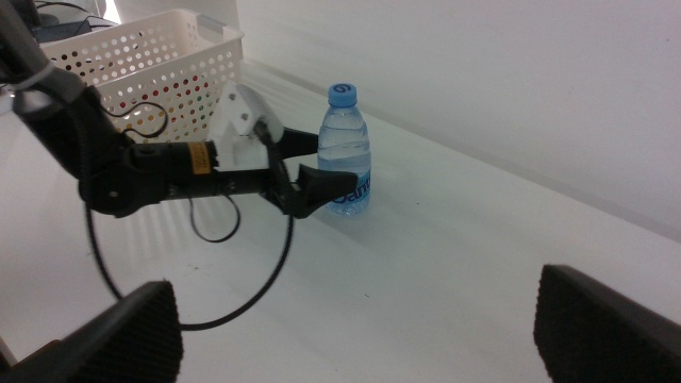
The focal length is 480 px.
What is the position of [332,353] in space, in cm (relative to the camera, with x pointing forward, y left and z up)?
(44.6, 0.1, -14.8)

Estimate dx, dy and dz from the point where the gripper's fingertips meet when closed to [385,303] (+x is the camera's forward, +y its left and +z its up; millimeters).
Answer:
(371, -46, -80)

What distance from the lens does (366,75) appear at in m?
0.822

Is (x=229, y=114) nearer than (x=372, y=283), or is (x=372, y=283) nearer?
(x=229, y=114)

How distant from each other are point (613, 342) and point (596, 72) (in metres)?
0.591

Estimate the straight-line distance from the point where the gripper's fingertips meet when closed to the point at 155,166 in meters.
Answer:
0.346

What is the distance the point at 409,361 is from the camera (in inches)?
17.26

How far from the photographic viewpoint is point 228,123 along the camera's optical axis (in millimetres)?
456

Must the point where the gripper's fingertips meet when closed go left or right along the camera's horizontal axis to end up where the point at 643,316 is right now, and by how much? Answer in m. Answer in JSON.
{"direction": "right", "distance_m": 0.051}

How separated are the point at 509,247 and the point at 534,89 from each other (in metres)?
0.231

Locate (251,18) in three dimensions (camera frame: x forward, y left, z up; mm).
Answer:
(953, 161, 347)

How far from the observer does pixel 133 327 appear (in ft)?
0.335

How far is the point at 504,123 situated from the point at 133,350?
0.674 metres

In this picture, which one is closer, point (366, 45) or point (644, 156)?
point (644, 156)

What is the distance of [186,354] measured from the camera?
44.8 centimetres

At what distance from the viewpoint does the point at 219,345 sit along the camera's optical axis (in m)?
0.455

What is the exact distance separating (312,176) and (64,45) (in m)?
0.472

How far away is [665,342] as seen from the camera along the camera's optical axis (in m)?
0.084

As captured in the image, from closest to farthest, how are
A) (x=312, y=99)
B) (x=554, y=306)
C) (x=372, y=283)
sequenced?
(x=554, y=306)
(x=372, y=283)
(x=312, y=99)

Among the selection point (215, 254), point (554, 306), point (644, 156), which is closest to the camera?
point (554, 306)

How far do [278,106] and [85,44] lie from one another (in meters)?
0.303

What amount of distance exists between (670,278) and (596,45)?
0.904ft

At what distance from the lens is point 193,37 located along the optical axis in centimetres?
81.1

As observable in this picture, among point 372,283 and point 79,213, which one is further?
point 79,213

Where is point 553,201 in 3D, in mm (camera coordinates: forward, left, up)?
(615, -281, -9)

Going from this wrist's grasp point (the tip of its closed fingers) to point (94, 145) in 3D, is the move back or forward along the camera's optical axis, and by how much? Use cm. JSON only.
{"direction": "forward", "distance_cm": 26.5}

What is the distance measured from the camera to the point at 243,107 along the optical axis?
1.450 ft
